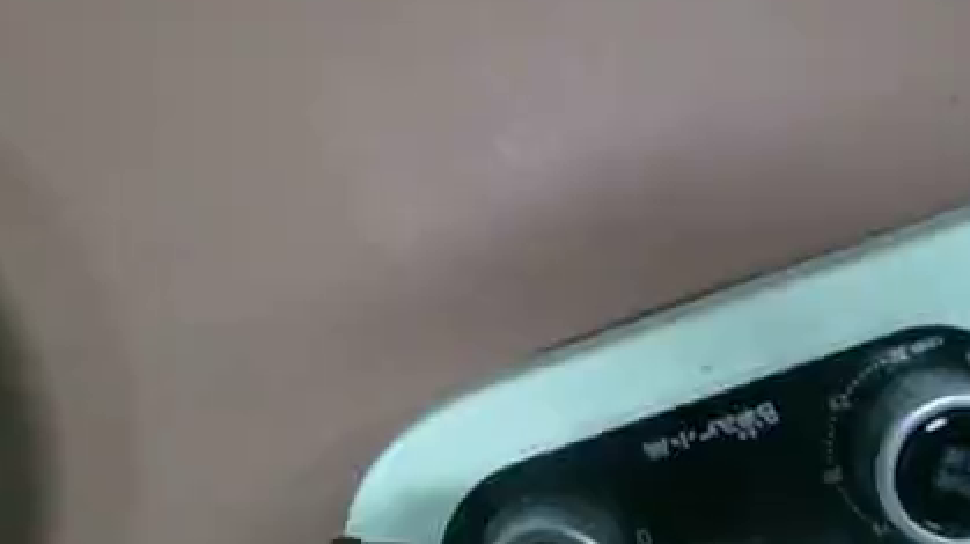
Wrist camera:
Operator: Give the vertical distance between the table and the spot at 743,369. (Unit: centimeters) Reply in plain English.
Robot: The spot at 743,369 is 5.5 centimetres above the table.
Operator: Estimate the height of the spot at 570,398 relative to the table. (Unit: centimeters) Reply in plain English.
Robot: Measured up from the table, the spot at 570,398 is at 5.5 centimetres.
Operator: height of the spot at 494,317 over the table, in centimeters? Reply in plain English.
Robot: Measured up from the table, the spot at 494,317 is at 0.0 centimetres.
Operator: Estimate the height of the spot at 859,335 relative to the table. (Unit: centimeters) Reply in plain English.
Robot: Relative to the table, the height of the spot at 859,335 is 5.5 centimetres.
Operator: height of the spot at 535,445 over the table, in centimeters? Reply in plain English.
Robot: The spot at 535,445 is 5.5 centimetres above the table.
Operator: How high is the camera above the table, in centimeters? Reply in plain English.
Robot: The lens's height over the table is 24.5 centimetres.
